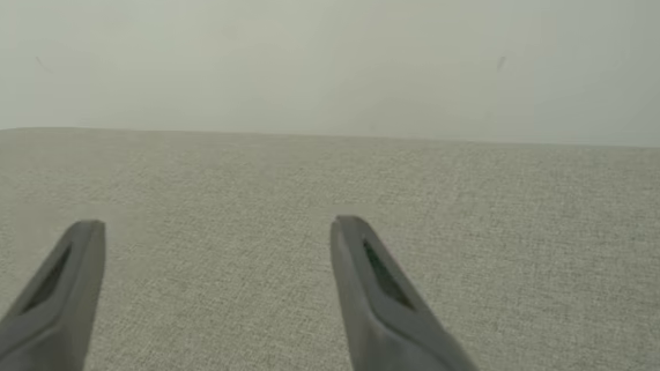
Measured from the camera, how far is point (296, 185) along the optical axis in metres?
0.34

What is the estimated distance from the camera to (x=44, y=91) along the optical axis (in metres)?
0.74

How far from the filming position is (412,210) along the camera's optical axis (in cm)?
30.7

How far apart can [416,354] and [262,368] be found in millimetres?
149

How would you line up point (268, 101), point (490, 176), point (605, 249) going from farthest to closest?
point (268, 101) > point (490, 176) > point (605, 249)

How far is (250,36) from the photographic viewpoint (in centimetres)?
58.8

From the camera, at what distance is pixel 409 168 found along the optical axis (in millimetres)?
353

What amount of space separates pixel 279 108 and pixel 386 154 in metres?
0.27

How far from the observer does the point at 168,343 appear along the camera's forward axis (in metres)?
0.23

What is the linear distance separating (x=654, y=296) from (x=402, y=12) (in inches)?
14.01

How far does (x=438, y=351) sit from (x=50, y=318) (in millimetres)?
55

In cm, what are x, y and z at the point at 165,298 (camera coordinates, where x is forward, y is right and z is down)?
(25.7, -7.6, 5.3)

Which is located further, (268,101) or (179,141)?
(268,101)

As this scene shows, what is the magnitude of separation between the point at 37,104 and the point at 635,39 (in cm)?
71.1

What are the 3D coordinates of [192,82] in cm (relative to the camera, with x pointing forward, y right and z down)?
(64.2, -15.9, -12.0)

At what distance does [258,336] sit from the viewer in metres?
0.23

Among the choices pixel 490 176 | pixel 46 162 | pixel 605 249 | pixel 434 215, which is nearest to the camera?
pixel 605 249

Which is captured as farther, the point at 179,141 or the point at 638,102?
the point at 638,102

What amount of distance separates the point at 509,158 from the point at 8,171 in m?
0.37

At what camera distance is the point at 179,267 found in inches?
10.89

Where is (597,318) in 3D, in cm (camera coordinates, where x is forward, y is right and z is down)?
(22.8, 9.8, 4.9)

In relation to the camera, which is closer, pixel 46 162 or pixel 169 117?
pixel 46 162

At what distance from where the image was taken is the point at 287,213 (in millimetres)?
316
